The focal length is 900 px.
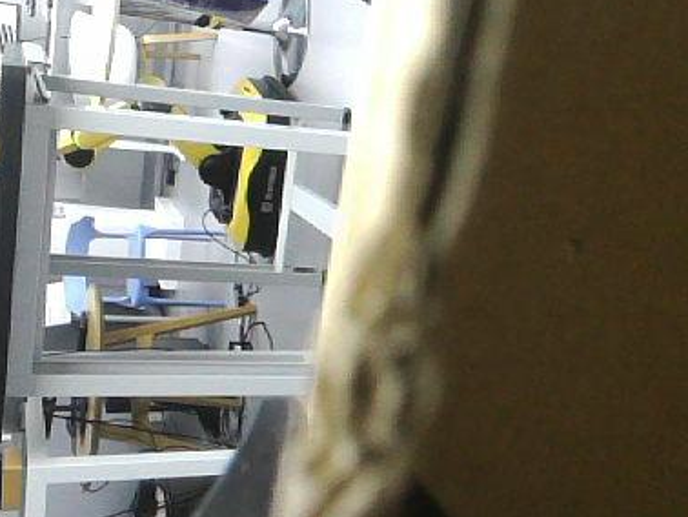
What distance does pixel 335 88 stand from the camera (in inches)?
125.46

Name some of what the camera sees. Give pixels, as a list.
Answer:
- board (676, 197)

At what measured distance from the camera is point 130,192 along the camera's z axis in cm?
581.3

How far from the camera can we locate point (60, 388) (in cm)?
198.9

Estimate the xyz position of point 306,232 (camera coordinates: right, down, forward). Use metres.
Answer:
(-0.129, -0.092, 3.098)

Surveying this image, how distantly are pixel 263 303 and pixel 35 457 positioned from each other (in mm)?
1813

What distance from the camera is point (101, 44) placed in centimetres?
343.4

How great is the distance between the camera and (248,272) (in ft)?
10.497

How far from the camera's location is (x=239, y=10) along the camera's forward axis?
245.9 centimetres

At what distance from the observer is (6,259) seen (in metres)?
1.804

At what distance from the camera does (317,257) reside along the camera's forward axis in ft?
10.345

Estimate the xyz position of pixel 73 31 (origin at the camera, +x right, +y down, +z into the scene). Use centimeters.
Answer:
(-104.2, -87.5, 341.2)
